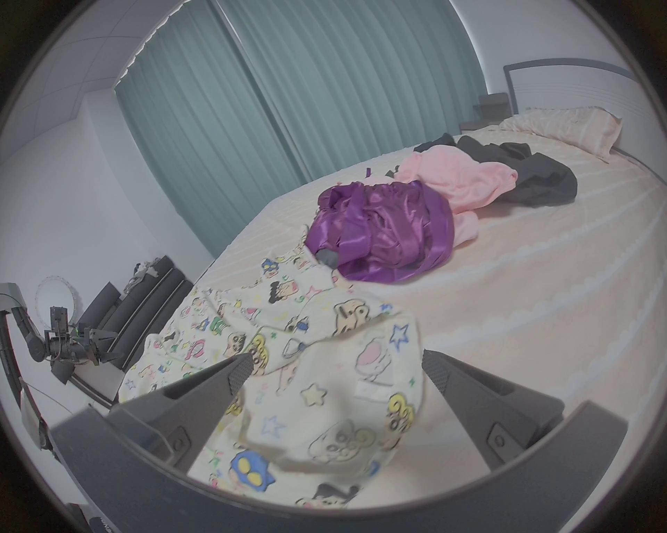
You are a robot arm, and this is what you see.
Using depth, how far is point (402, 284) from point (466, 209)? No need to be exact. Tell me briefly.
The 3D distance between point (402, 284) and point (466, 209) comes to 16 cm.

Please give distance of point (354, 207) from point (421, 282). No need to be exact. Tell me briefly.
The 3D distance between point (354, 207) and point (421, 282) comes to 15 cm.

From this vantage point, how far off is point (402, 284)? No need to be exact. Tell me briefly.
The camera sees point (402, 284) at a depth of 21 cm.

